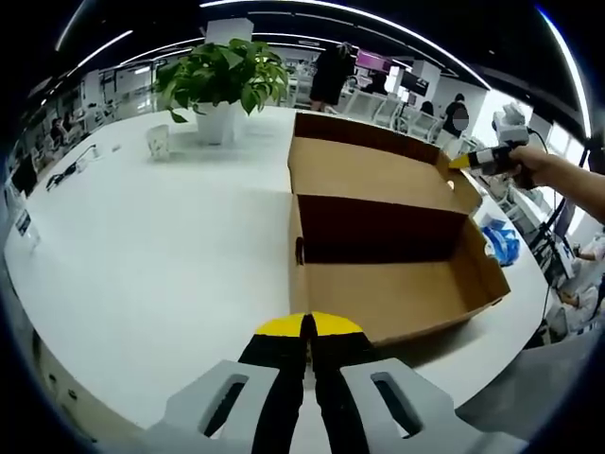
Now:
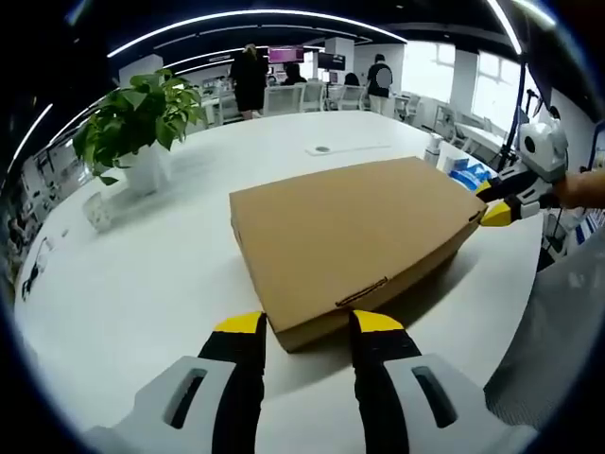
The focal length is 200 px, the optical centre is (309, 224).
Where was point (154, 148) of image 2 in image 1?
[233, 107]
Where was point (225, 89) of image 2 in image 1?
[306, 74]
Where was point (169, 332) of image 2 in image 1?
[196, 263]
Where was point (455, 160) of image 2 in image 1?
[493, 218]
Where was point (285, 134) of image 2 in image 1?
hidden
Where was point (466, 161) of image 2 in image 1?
[503, 223]
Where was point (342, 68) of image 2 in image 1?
[423, 94]
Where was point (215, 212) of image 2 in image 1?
[272, 182]
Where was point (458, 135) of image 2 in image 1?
[509, 198]
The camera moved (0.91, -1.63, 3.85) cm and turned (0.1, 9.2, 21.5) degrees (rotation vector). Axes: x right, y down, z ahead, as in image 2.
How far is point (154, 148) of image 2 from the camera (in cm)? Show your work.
Match in image 1: (233, 107)
Lens distortion: too large to triangulate
Depth by eye: about 33.0 cm
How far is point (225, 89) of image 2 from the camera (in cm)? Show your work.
Match in image 1: (306, 74)
Lens distortion: too large to triangulate
Depth by eye: about 227.3 cm
